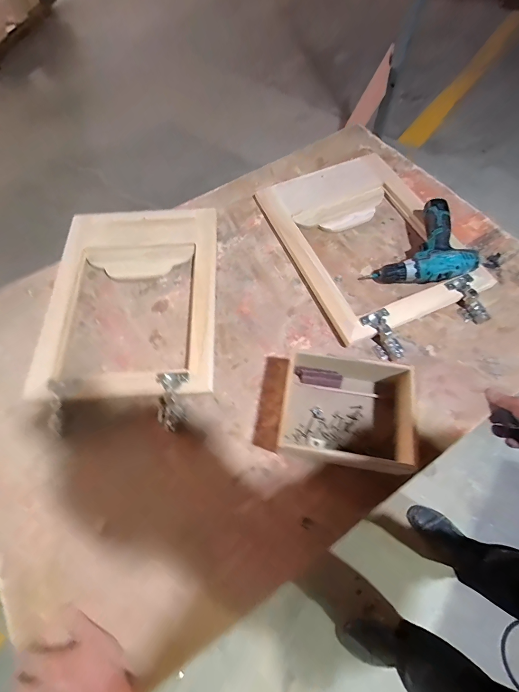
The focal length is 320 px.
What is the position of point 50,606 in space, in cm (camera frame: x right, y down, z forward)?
(-32.0, 39.8, 49.3)

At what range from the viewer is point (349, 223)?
792 mm

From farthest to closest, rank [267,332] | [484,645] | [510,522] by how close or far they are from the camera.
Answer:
[510,522] → [484,645] → [267,332]

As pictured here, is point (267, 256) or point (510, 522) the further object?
point (510, 522)

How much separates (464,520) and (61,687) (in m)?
1.31

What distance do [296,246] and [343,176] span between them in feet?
0.85

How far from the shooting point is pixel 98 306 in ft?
2.35

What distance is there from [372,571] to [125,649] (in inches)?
39.84

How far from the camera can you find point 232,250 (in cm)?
77.3

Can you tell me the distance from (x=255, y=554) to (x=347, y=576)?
0.86 m

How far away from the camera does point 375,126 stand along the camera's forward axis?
1.69 meters

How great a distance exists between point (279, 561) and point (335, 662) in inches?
35.05

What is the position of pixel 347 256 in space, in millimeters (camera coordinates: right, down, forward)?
(208, -210, 757)

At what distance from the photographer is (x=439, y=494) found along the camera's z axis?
1239 mm

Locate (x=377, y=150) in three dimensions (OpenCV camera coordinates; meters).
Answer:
(0.337, -0.555, 0.918)

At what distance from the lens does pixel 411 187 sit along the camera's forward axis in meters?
0.87

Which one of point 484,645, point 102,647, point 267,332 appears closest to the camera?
point 102,647

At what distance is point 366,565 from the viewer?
46.47 inches

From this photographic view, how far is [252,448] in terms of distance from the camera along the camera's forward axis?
22.71 inches

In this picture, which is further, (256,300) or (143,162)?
(143,162)

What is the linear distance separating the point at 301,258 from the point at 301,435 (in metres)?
0.39

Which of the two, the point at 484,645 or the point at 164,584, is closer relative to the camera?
the point at 164,584

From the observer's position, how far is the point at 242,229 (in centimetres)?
80.0
